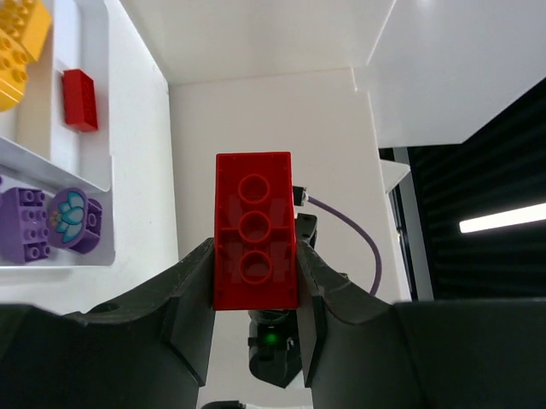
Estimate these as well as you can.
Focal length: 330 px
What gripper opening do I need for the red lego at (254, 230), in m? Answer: 0.031 metres.
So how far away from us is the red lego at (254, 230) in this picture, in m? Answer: 0.134 metres.
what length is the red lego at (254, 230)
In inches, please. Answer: 2.5 inches.
